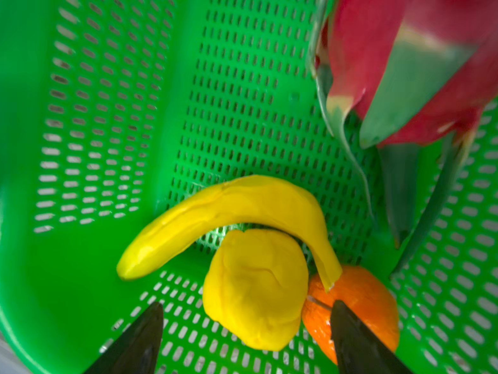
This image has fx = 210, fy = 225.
> How far am I from the banana, measured at the fingertips?
A: 12.8cm B: 6.7cm
B
> Moving forward 1cm along where it's aimed, does the hand stay short of the orange?
A: No B: Yes
B
> How far must the end effector travel sideways and vertically to aim directly at the dragon fruit?
A: right: 5.9cm / down: 9.0cm B: right: 5.9cm / up: 9.0cm C: left: 5.9cm / down: 9.0cm D: left: 5.9cm / up: 9.0cm
B
> If the gripper were to line up with the orange, would it shift left or right?
A: left B: right
B
> How far is the lemon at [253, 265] from the end effector fingertips?
A: 1.9cm B: 3.2cm
B
